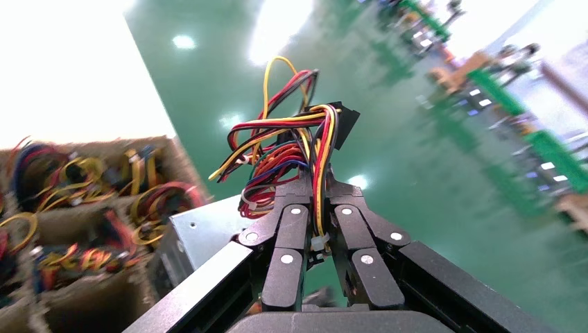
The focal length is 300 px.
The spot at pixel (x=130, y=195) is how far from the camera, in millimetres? 387 mm
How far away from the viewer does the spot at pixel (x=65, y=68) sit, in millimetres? 719 mm
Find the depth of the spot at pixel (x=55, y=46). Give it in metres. 0.741 m
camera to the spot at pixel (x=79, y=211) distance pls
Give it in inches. 13.3 in
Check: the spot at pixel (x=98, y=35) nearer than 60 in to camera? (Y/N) Y
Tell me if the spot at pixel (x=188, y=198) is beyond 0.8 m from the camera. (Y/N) N
